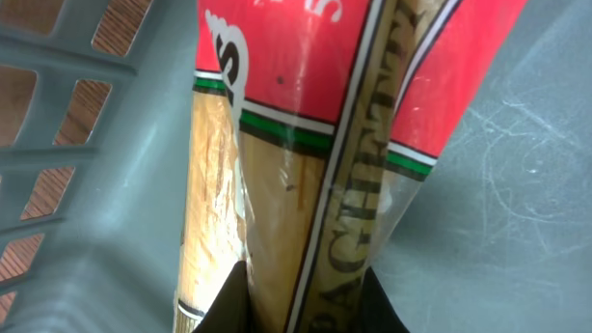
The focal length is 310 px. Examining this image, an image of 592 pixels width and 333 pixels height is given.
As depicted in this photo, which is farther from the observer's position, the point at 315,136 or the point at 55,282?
the point at 55,282

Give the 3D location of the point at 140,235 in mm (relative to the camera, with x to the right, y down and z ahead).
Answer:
(-72, 32, 143)

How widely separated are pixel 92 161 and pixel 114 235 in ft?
0.13

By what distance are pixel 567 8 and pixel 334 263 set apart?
4.09 inches

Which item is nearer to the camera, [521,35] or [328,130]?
[328,130]

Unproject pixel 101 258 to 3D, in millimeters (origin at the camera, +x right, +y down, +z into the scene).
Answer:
(-95, 45, 151)

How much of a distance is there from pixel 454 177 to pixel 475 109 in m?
0.02

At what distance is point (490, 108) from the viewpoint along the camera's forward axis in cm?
10.3

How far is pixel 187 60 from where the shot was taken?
0.395 feet

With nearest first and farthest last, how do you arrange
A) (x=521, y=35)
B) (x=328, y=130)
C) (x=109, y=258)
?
1. (x=328, y=130)
2. (x=521, y=35)
3. (x=109, y=258)

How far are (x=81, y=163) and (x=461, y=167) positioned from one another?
0.477 feet

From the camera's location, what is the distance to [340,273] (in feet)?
0.21

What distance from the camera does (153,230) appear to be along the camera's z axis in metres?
0.14

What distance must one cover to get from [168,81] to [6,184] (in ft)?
0.22

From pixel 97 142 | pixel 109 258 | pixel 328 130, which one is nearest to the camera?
pixel 328 130

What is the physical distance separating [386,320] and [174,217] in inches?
4.11

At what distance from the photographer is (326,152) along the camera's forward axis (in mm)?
61

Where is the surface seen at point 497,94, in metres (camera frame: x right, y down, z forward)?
(0.066, -0.024, 0.102)

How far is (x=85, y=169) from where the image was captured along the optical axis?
0.13m

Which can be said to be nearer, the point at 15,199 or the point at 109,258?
the point at 15,199

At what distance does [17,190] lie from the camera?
0.11 m

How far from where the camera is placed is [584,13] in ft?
0.30

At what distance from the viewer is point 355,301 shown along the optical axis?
65mm
